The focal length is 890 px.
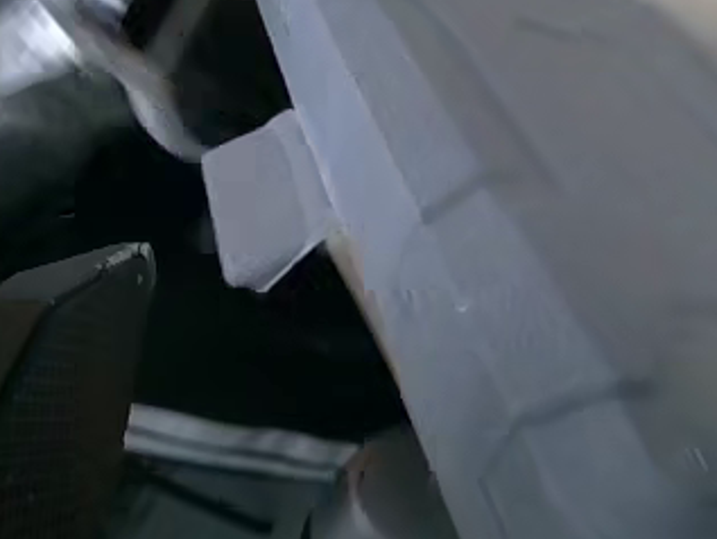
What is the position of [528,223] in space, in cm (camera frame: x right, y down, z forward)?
(2.3, -0.6, 11.8)

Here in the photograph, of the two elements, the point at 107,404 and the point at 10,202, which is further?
the point at 10,202

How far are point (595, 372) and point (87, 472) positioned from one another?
0.05 m

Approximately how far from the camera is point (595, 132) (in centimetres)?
15.3

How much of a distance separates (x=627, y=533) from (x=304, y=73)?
10.4 centimetres

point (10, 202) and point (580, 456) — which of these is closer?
point (580, 456)

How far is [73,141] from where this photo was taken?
0.36 meters

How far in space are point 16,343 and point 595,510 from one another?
6.2 centimetres

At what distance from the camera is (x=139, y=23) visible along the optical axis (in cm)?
26.9

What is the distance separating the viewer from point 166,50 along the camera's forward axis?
27.7 cm

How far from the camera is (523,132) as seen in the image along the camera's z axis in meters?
0.14

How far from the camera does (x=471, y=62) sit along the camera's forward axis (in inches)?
6.30

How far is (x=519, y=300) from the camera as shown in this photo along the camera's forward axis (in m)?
0.11

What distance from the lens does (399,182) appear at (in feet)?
0.43

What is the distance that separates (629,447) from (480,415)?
0.02m

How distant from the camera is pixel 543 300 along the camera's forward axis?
10.8 cm

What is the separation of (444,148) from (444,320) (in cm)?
3.0

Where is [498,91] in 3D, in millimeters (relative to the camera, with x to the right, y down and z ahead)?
(24, -31, 153)

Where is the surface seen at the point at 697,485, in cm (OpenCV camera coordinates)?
(3.5, 2.2, 9.4)

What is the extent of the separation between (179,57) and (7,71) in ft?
0.27
